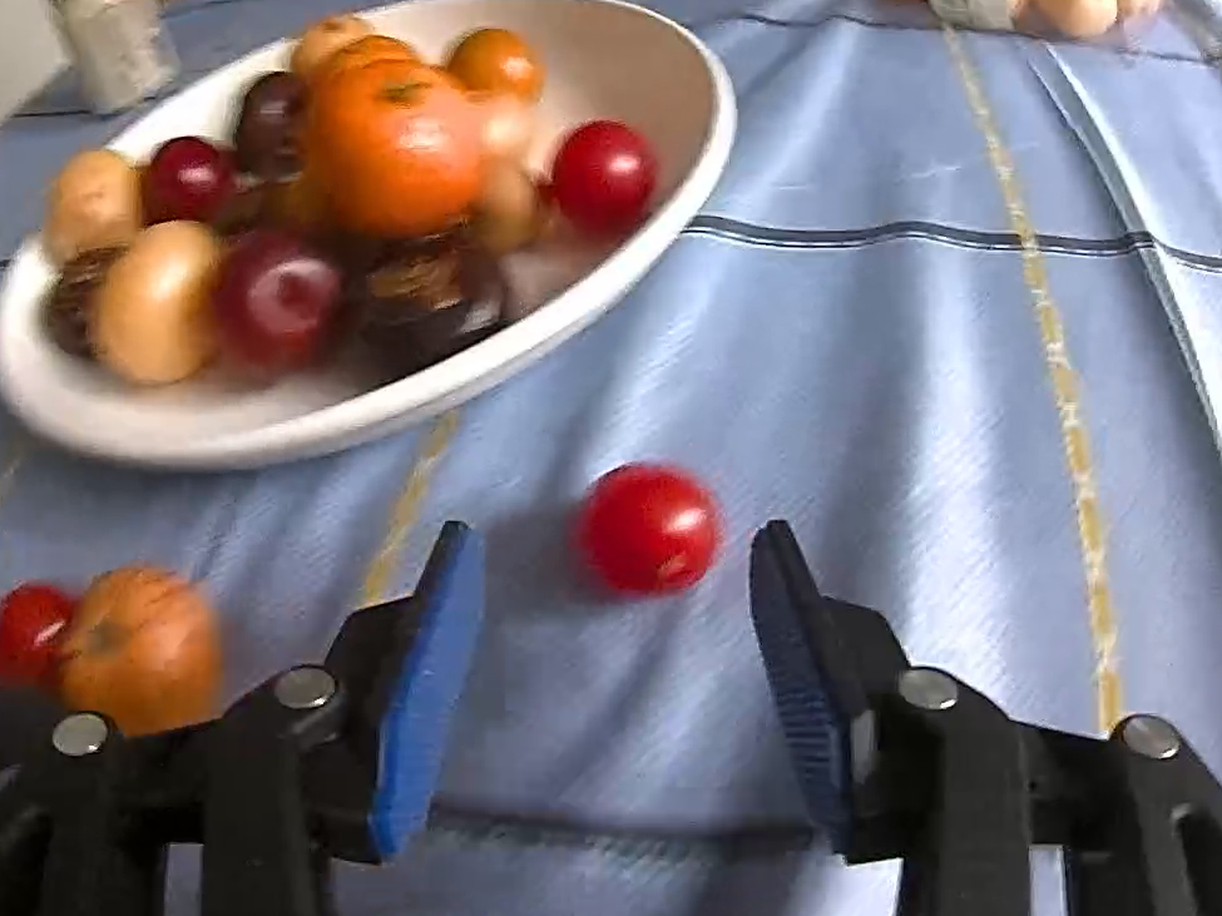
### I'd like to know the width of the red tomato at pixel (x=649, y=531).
The real width of the red tomato at pixel (x=649, y=531) is roughly 2.7 cm.

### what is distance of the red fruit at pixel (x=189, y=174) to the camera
Seen from the camera, the red fruit at pixel (x=189, y=174) lies at a depth of 23.2 cm.

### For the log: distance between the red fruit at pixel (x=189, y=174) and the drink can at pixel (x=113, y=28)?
The direct distance between the red fruit at pixel (x=189, y=174) and the drink can at pixel (x=113, y=28) works out to 24.7 cm.

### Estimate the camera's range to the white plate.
Looking through the camera, the white plate is about 26.9 cm away.

